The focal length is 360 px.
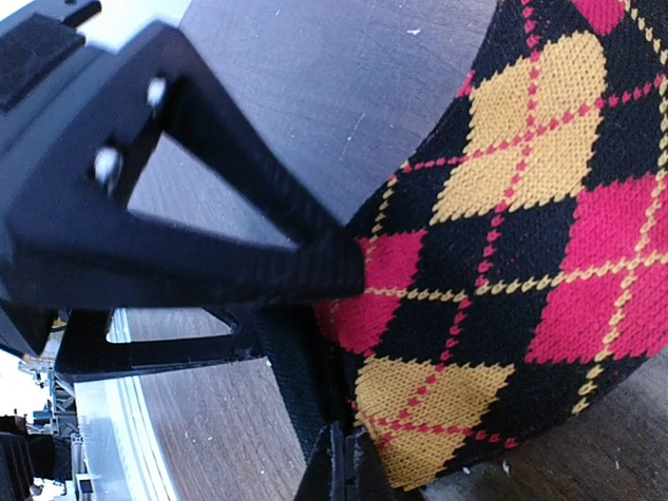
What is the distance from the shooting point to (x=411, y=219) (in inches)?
3.47

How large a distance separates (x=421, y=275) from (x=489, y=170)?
0.029 meters

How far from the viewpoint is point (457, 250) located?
77 millimetres

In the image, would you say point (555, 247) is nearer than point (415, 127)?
Yes

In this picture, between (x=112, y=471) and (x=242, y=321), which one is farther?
(x=112, y=471)

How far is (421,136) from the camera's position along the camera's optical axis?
9.8cm

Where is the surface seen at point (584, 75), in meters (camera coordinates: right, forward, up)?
(0.052, 0.055, 0.036)

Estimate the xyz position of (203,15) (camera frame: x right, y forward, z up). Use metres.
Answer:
(-0.147, 0.321, 0.262)

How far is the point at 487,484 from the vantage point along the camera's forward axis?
2.64 inches

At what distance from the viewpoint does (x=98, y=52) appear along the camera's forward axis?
0.049 m

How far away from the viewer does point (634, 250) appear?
4.9cm

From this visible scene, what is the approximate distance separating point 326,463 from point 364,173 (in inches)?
3.30

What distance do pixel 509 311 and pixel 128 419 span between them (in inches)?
13.30

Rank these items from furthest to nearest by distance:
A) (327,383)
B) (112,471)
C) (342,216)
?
(112,471) > (342,216) > (327,383)

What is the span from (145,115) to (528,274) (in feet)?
0.273

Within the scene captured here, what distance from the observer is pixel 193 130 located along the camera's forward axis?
0.250ft

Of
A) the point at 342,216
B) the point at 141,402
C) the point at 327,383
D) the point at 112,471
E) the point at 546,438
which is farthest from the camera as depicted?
the point at 112,471

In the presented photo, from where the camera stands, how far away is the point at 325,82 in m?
0.135

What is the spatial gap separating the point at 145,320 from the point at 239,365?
15.6 centimetres

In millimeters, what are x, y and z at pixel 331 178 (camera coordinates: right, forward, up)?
(-1, 122, 25)

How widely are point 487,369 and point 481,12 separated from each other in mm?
101

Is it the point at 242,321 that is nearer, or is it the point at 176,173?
the point at 242,321

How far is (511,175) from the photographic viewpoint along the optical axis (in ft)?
0.227
